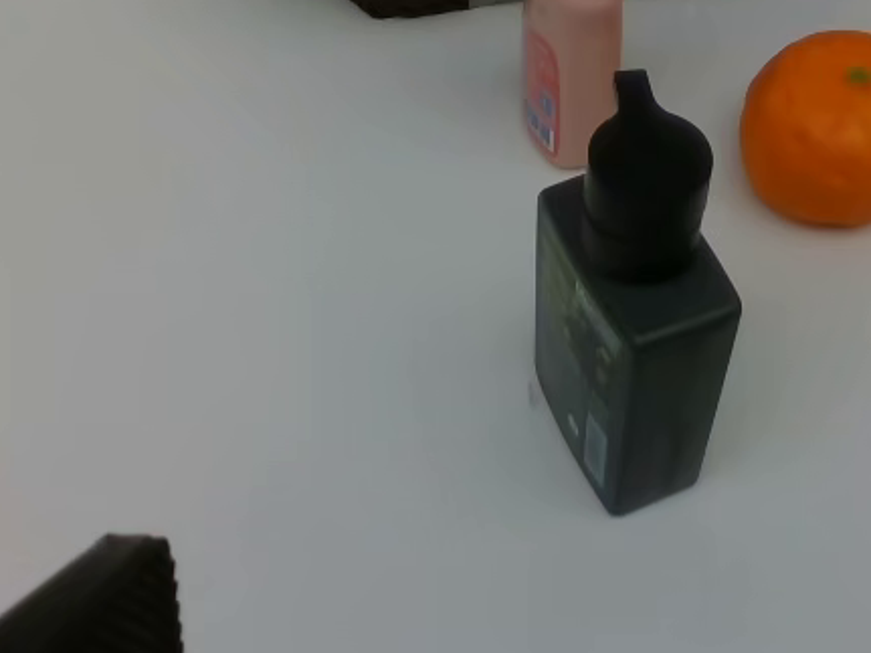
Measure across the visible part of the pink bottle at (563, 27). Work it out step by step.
Physical size ≈ 3.5 cm
Endpoints: (525, 28), (622, 26)
Apparent size = √((622 − 525)² + (28 − 26)²) = 97 px
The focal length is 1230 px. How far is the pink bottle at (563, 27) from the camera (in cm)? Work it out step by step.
Distance = focal length × physical size ÷ apparent size = 1230 × 3.5 ÷ 97 = 44.4 cm
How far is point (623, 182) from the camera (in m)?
0.286
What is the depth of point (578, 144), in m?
0.470
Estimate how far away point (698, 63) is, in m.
0.509
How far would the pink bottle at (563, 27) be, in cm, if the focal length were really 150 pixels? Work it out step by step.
Distance = focal length × physical size ÷ apparent size = 150 × 3.5 ÷ 97 = 5.4 cm
